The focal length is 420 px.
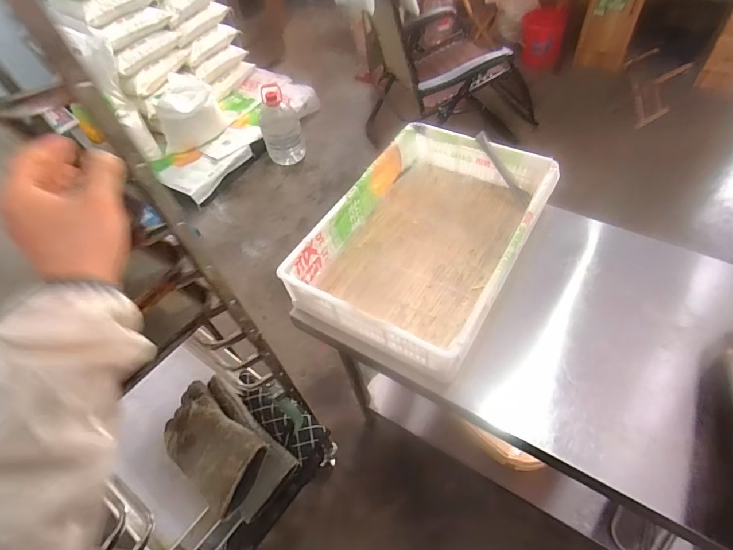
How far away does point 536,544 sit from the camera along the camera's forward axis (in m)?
1.314

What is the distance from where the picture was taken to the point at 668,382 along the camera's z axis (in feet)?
2.718

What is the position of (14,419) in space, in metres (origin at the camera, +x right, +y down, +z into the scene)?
(-0.224, 0.093, 0.288)

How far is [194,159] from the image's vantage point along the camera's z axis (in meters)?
2.556

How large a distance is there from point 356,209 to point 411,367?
1.358ft

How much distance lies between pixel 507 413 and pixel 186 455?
3.001 ft

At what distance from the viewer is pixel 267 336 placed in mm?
2043

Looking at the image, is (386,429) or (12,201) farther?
(386,429)

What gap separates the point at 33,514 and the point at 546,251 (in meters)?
1.045

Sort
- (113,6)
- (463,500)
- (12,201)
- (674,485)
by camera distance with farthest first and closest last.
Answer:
1. (113,6)
2. (463,500)
3. (674,485)
4. (12,201)

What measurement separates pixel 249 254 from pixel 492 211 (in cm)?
148.5

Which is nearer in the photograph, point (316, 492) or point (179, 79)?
point (316, 492)

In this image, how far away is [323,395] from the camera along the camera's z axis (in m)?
1.827

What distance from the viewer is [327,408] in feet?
5.906

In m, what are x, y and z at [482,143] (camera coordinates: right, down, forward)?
(0.304, -0.343, 1.076)

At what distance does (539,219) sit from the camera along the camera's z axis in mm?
1054

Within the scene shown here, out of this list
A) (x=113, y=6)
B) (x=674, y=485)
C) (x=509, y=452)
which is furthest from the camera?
(x=113, y=6)

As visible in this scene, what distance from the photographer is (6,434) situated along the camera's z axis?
28.4 centimetres

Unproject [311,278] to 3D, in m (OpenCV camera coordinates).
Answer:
(-0.124, 0.007, 0.995)

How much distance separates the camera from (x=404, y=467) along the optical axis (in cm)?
150.7

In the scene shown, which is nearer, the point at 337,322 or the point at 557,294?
the point at 337,322

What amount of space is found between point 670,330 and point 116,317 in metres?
0.978

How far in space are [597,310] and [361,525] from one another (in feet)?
3.459
